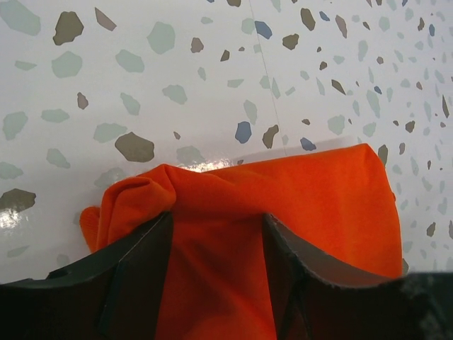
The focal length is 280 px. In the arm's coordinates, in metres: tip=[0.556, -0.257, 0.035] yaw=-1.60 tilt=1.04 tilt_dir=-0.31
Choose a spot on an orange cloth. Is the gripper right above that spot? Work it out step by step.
Orange cloth: at (333, 196)
Where the gripper would land: (215, 217)
Error right in the picture ≈ 0.087 m
Error up in the picture ≈ 0.014 m
Picture right, in the arm's axes = (cos(yaw), sin(yaw)) = (cos(-1.60), sin(-1.60)) = (-0.029, -1.000)
Picture up, in the arm's axes = (-sin(yaw), cos(yaw)) = (1.000, -0.029)
Move = error right * picture right + error up * picture up = 0.087 * (-0.029, -1.000) + 0.014 * (1.000, -0.029) = (0.011, -0.087) m
Target = tip + move = (0.556, -0.257) + (0.011, -0.087) = (0.567, -0.344) m
Distance to move = sqrt(0.011^2 + (-0.087)^2) = 0.088 m
Lined up (within 0.02 m)? 0.088 >= 0.02, so no
